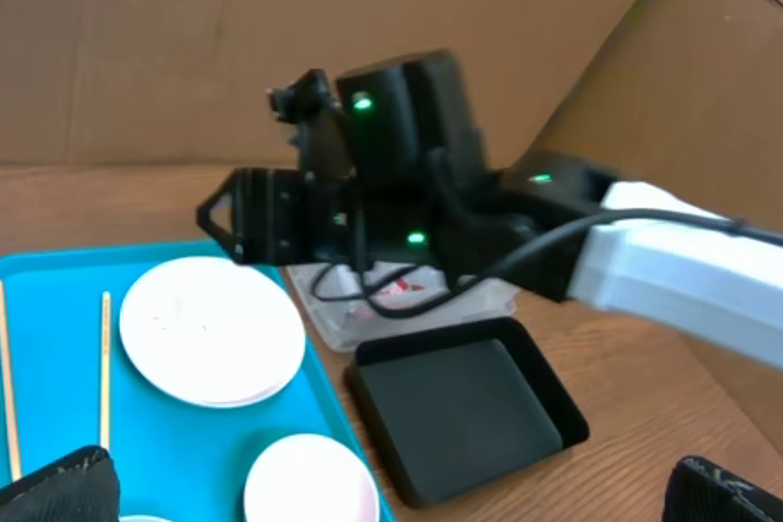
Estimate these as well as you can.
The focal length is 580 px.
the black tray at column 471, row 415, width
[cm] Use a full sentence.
The black tray at column 471, row 415 is roughly 18.4 cm across.
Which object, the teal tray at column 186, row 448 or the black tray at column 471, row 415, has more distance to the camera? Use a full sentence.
Of the two, the teal tray at column 186, row 448 and the black tray at column 471, row 415, the farther is the black tray.
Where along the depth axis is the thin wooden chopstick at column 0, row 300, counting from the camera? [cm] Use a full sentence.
In camera coordinates, the thin wooden chopstick at column 0, row 300 has a depth of 52.5 cm.
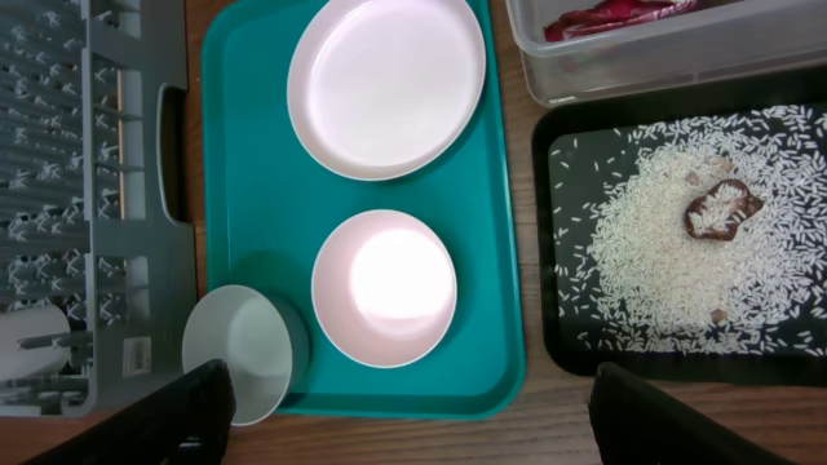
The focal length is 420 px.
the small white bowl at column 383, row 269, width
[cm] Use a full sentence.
The small white bowl at column 383, row 269 is roughly 11.7 cm across.
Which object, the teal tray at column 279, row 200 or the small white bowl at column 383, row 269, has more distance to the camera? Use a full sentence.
Of the two, the teal tray at column 279, row 200 and the small white bowl at column 383, row 269, the farther is the teal tray.
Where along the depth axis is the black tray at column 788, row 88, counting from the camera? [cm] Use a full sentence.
In camera coordinates, the black tray at column 788, row 88 has a depth of 27.6 cm.
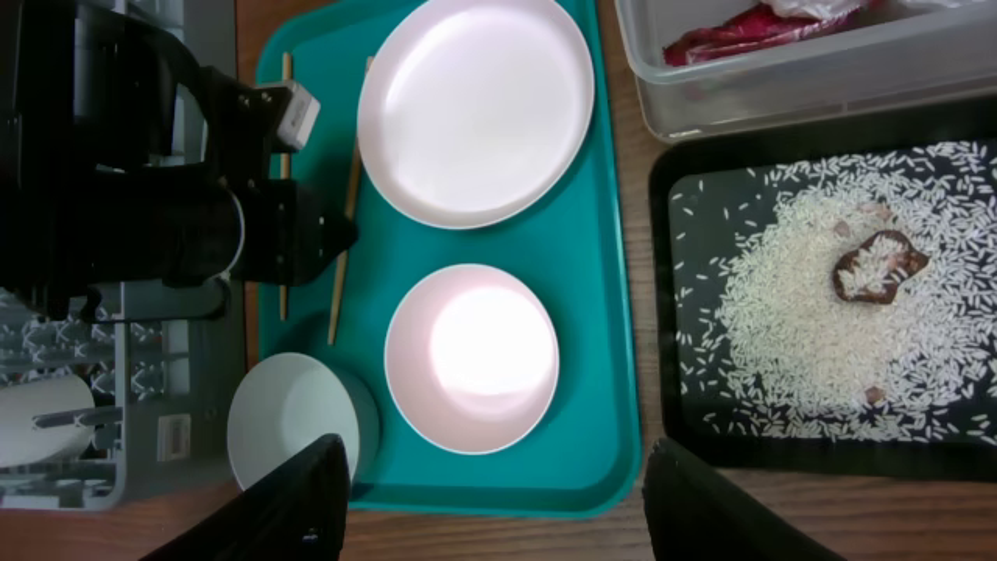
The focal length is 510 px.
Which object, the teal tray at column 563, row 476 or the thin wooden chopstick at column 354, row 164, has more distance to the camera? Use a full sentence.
Of the two, the teal tray at column 563, row 476 and the thin wooden chopstick at column 354, row 164, the farther is the thin wooden chopstick.
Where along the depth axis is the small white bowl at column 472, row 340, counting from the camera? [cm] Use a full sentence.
In camera coordinates, the small white bowl at column 472, row 340 has a depth of 35.8 cm.
